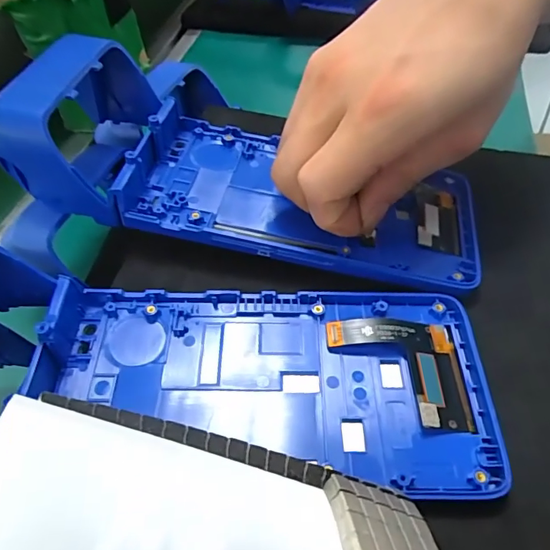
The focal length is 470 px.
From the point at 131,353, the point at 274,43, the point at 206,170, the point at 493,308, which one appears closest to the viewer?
the point at 131,353

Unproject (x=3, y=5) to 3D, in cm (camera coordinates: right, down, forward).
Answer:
(-17.0, -16.9, 29.2)

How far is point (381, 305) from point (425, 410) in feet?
0.152

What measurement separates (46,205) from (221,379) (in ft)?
0.380

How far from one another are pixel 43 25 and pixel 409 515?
343 millimetres

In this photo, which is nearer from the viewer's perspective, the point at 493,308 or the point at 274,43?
the point at 493,308

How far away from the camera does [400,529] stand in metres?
0.125

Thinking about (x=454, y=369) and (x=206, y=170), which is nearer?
(x=454, y=369)

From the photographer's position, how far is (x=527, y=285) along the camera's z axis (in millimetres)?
218

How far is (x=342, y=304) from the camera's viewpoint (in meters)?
0.199

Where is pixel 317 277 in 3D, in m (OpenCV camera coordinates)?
(0.019, 0.001, 0.211)

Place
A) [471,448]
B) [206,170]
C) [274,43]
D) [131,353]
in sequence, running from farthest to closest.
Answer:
[274,43]
[206,170]
[131,353]
[471,448]

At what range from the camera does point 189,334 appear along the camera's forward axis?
0.188 metres

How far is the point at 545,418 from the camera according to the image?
176 mm

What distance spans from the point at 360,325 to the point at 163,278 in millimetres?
89

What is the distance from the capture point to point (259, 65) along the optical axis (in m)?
0.430

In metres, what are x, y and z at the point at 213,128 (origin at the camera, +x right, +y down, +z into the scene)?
(-0.033, -0.080, 0.253)

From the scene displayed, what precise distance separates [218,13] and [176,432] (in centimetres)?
45.5

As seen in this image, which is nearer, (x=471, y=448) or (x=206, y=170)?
(x=471, y=448)

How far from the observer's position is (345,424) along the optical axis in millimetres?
169

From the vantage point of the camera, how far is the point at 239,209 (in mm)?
223

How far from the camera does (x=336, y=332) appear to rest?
18.6cm

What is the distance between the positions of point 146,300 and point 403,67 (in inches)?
5.30
